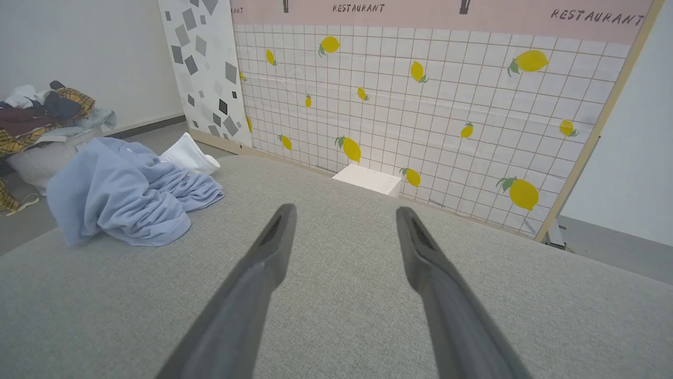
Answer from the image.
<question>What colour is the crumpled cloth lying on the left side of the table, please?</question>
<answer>The crumpled cloth is light blue.</answer>
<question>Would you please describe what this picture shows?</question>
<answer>Two gripper fingers reach over a grey surface with a crumpled cloth on the left, more clothes piled beyond it, and a lemon-patterned backdrop behind.</answer>
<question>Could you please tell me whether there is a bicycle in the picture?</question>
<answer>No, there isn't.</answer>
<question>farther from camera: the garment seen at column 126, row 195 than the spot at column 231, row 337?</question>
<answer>yes</answer>
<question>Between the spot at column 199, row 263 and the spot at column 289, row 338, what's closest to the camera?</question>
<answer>spot at column 289, row 338</answer>
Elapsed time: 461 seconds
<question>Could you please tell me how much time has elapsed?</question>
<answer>461 seconds</answer>
